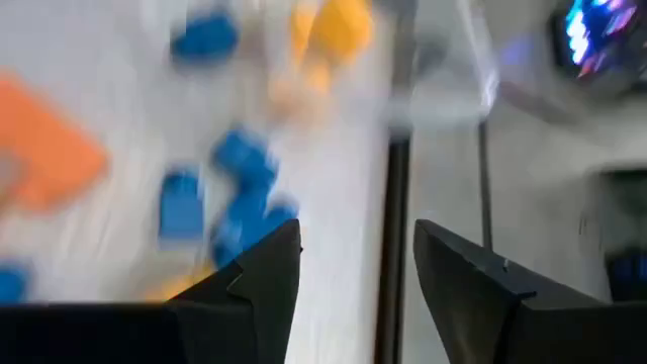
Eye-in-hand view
- How far away from the viewer does the spot at [216, 302] sit? (Unit: centimetres) Roughly is fine. Write numbers in words.
- Six centimetres.
- Camera-to-spot at [458, 253] range? (Unit: centimetres) Roughly is fine. Write numbers in words.
- Eight centimetres.
- Distance between the spot at [216, 302] and the spot at [620, 215] please
(Unit: centimetres) Roughly is fine. Write numbers in words.
- Three hundred twenty-one centimetres.
